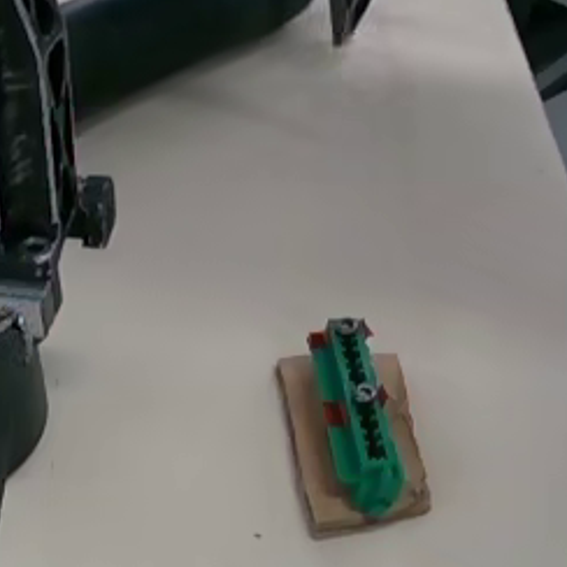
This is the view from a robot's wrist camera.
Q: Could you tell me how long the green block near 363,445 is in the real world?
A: Approximately 47 mm.
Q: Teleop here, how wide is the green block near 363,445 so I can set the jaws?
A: Approximately 13 mm.
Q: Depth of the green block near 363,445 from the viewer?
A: Approximately 196 mm.
